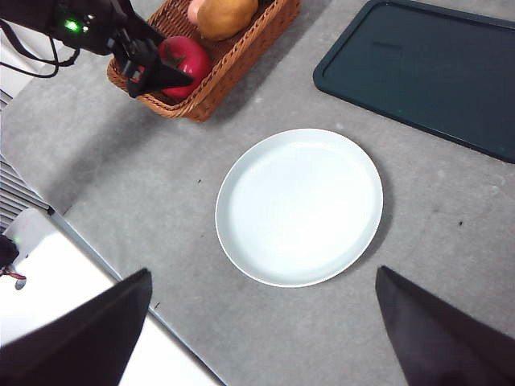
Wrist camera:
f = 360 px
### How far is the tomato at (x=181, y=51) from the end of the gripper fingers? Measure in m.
0.431 metres.

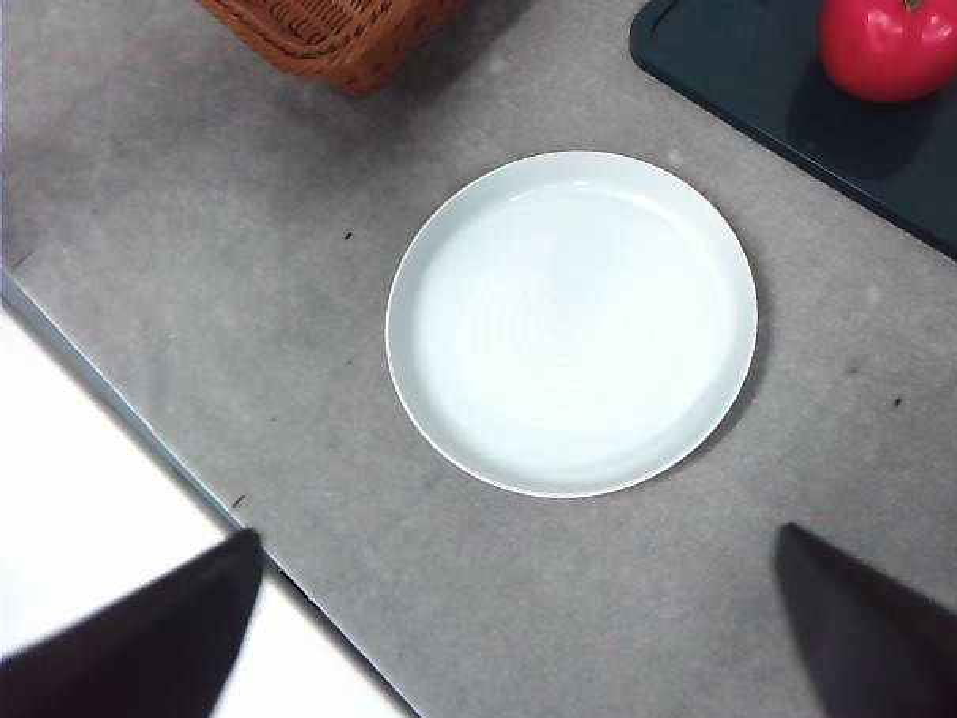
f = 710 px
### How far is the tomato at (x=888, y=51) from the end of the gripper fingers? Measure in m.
0.322 metres.

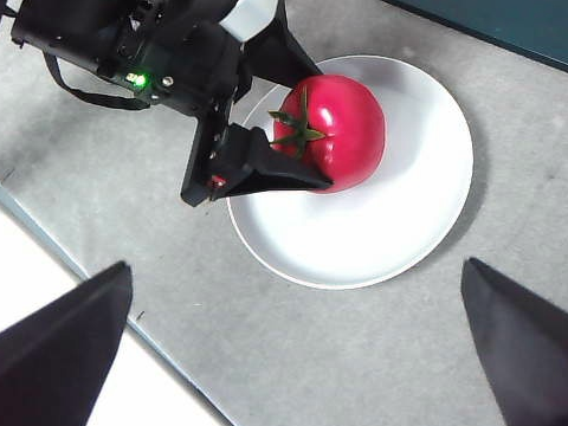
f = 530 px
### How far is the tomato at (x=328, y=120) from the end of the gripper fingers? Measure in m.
0.213 metres.

